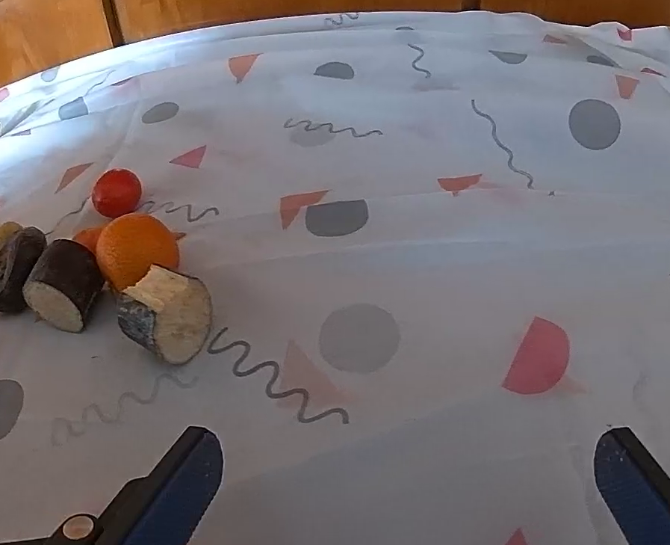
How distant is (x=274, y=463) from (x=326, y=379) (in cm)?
3.6

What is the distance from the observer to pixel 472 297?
178mm

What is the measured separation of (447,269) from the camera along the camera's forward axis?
0.624 feet

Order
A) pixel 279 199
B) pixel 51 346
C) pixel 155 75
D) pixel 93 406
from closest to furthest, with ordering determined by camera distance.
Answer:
pixel 93 406
pixel 51 346
pixel 279 199
pixel 155 75

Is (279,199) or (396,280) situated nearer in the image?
(396,280)

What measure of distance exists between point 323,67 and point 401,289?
0.720 feet

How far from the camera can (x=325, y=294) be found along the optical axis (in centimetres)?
18.9

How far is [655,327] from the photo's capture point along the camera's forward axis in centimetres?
15.6

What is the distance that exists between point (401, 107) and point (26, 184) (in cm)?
28.9

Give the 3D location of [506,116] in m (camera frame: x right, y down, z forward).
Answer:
(0.098, -0.093, 0.247)

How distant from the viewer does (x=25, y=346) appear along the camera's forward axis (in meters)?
0.18

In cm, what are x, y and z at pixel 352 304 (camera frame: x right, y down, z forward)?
(0.7, 1.3, 18.3)

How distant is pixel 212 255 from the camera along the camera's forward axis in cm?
21.4

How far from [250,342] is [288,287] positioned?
30 millimetres

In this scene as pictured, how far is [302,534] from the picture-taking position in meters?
0.12

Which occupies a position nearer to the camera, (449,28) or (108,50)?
(449,28)

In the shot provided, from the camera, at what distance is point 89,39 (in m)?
0.43

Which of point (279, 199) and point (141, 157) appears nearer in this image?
point (279, 199)

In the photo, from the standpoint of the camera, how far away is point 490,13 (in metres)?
0.39

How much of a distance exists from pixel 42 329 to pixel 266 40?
324mm

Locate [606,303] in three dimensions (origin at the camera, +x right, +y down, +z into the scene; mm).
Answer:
(112, 12, 167)

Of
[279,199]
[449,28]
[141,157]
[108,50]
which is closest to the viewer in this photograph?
[279,199]

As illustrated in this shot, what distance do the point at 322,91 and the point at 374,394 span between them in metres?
0.24
